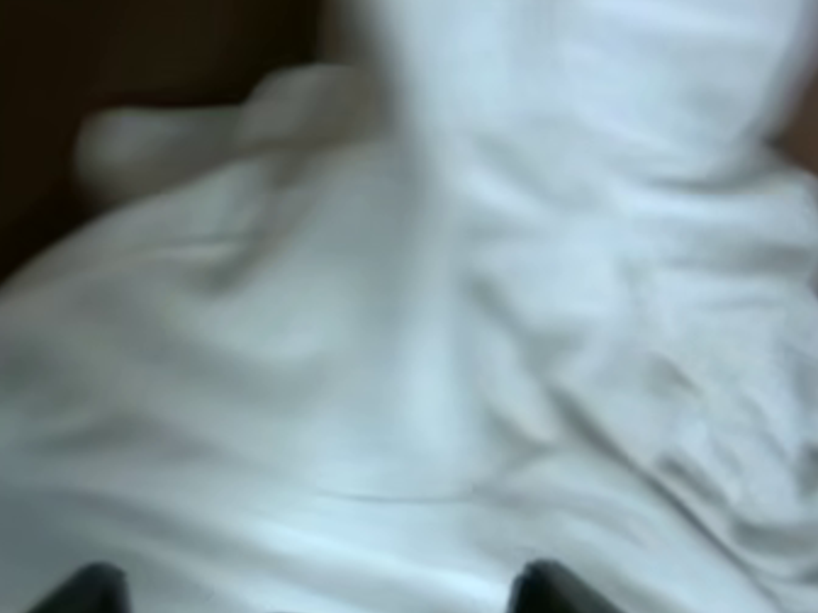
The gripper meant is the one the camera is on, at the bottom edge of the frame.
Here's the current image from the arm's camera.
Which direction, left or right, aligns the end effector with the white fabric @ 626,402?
right
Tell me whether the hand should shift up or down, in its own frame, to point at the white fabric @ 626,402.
down
